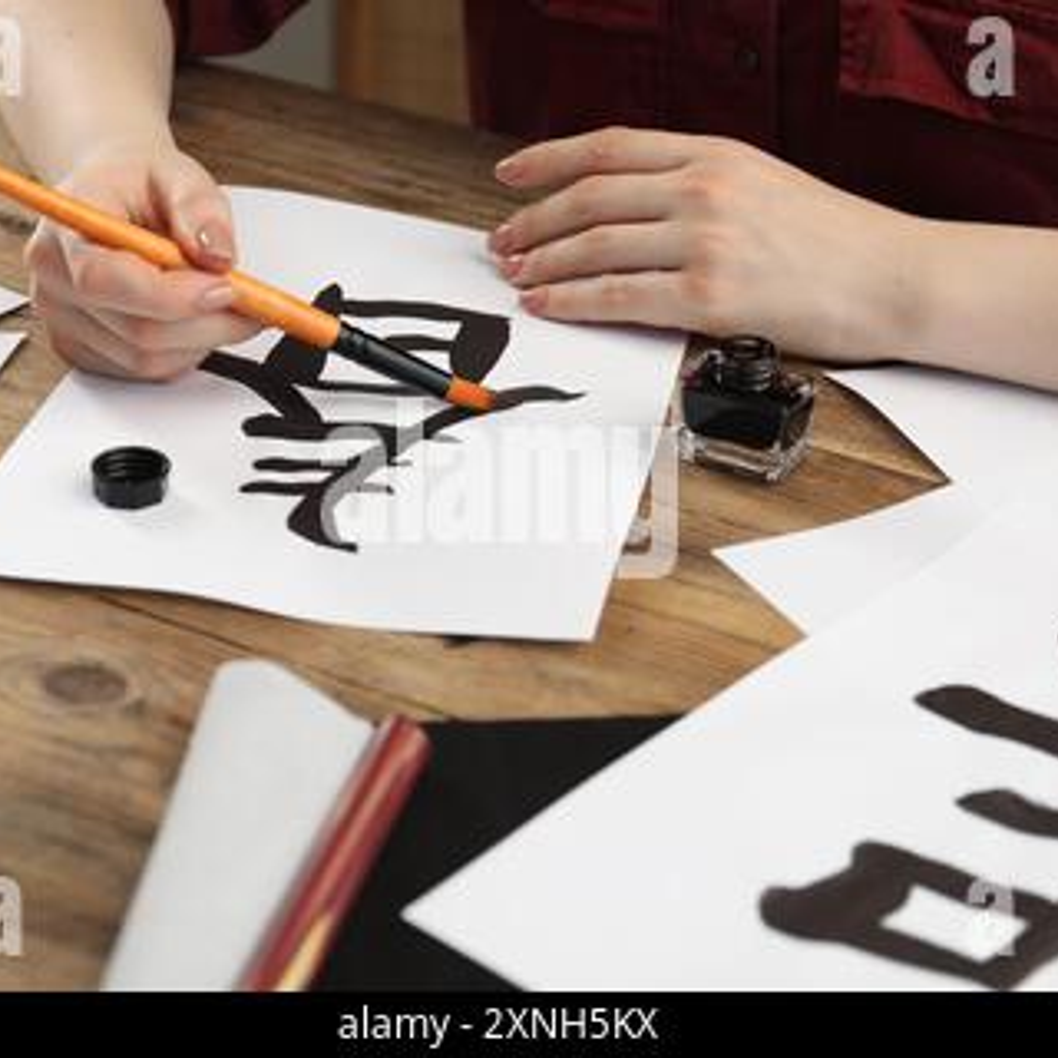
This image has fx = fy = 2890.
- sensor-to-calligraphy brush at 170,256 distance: 111.5 centimeters.
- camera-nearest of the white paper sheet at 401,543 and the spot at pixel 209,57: The white paper sheet at 401,543.
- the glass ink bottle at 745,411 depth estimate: 108.0 centimeters.
